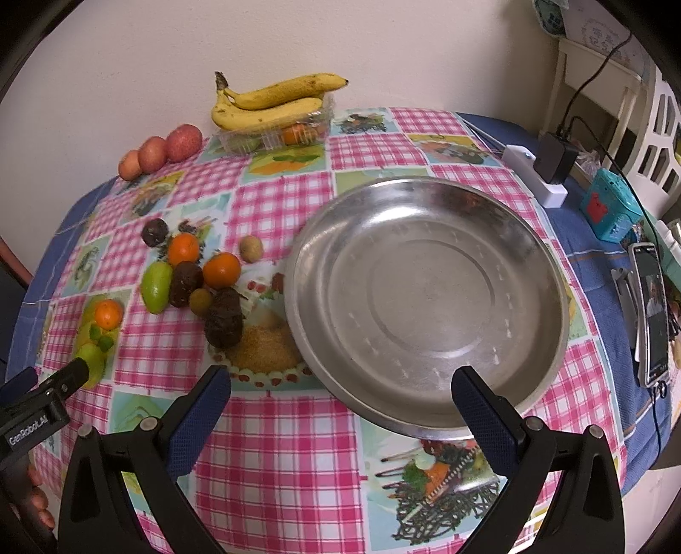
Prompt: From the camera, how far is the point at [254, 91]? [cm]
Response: Around 30.1 cm

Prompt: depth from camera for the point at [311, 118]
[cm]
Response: Around 31.2 cm

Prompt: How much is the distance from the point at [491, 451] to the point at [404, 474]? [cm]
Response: Around 9.8 cm

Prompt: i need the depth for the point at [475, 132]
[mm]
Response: Around 359 mm

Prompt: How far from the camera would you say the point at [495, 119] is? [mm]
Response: Around 404 mm

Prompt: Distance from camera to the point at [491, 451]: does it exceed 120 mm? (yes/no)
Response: No

